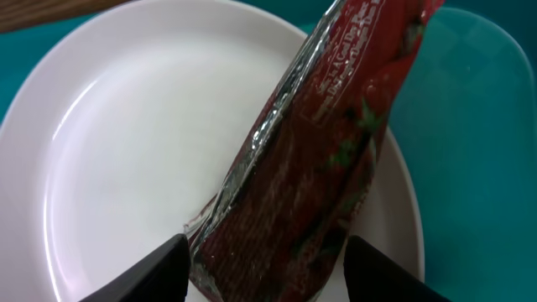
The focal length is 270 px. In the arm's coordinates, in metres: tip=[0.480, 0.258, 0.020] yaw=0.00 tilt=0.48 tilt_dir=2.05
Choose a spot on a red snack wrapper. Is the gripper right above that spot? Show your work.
Red snack wrapper: at (269, 230)
Spot straight below the gripper: (265, 249)
Error right in the image ≈ 0.004 m
Error up in the image ≈ 0.011 m
Image right, in the arm's axes = (cos(yaw), sin(yaw)) = (cos(0.00), sin(0.00)) = (1.000, 0.000)
Image up, in the arm's axes = (-sin(yaw), cos(yaw)) = (0.000, 1.000)
Move = error right × image right + error up × image up = 0.004 × (1.000, 0.000) + 0.011 × (0.000, 1.000) = (0.004, 0.011) m
Target = tip + move = (0.480, 0.258) + (0.004, 0.011) = (0.484, 0.269) m
Length of the move = √(0.004² + 0.011²) = 0.012 m
Lined up (within 0.02 m)? 0.012 < 0.02, so yes
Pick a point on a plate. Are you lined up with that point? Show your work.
Plate: at (143, 96)
Spot straight below the gripper: (265, 249)
Error right in the image ≈ -0.064 m
Error up in the image ≈ 0.059 m
Image right, in the arm's axes = (cos(yaw), sin(yaw)) = (cos(0.00), sin(0.00)) = (1.000, 0.000)
Image up, in the arm's axes = (-sin(yaw), cos(yaw)) = (0.000, 1.000)
Move = error right × image right + error up × image up = -0.064 × (1.000, 0.000) + 0.059 × (0.000, 1.000) = (-0.064, 0.059) m
Target = tip + move = (0.480, 0.258) + (-0.064, 0.059) = (0.416, 0.317) m
Length of the move = √((-0.064)² + 0.059²) = 0.087 m
Lined up (within 0.02 m)? 0.087 ≥ 0.02, so no
